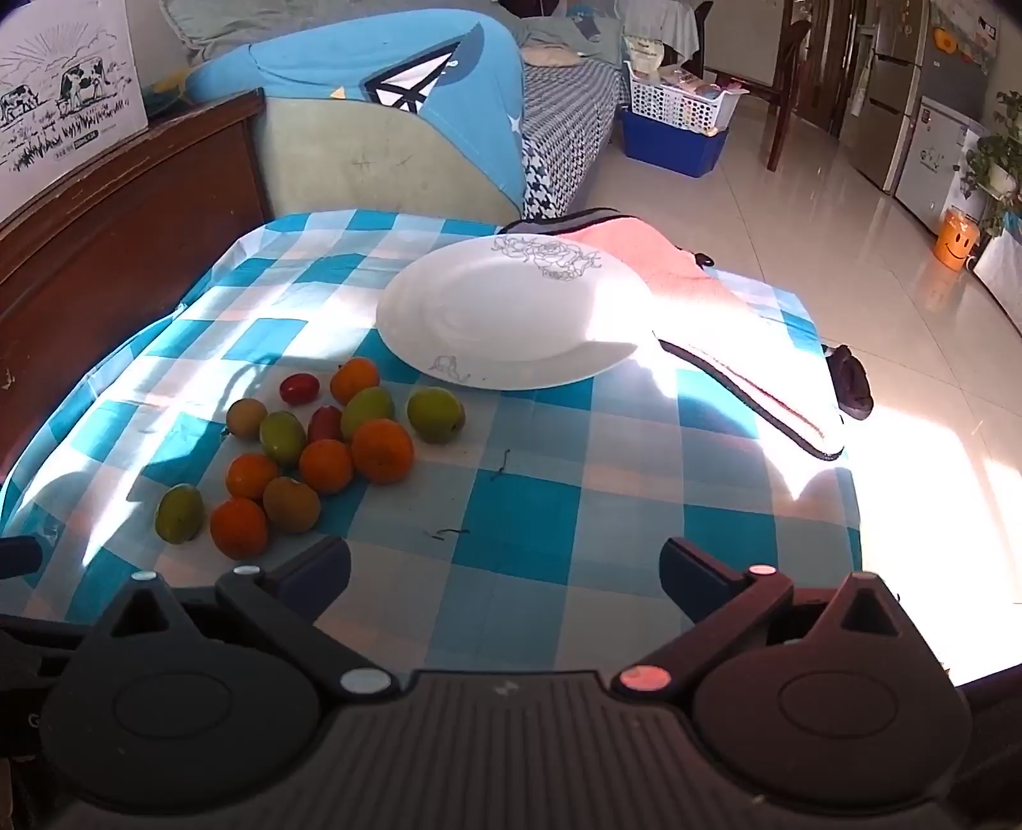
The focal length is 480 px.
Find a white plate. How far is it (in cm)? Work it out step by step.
Pixel: (509, 312)
Edges: (377, 317), (650, 306)
Size in pixels = √((650 - 377)² + (317 - 306)²) = 273 px
Actual size ≈ 20.0 cm
Depth = focal length × actual size / size in pixels = 480 × 20.0 / 273 = 35.2 cm
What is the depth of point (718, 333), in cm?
30.4
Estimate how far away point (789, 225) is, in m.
1.313
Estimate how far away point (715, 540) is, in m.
0.229
